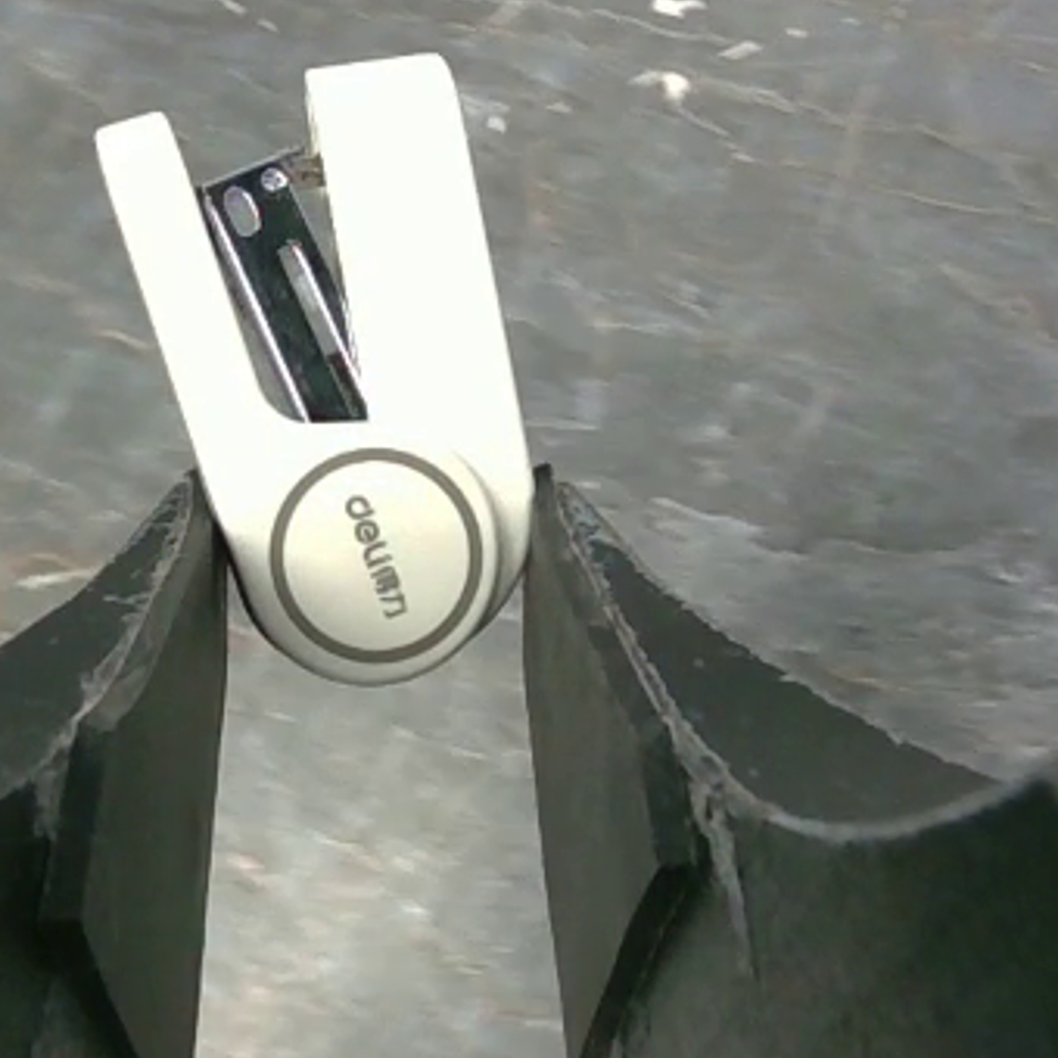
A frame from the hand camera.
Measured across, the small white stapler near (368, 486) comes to 3.3 centimetres.
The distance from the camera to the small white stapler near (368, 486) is 13.2 centimetres.
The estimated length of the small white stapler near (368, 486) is 5.5 centimetres.
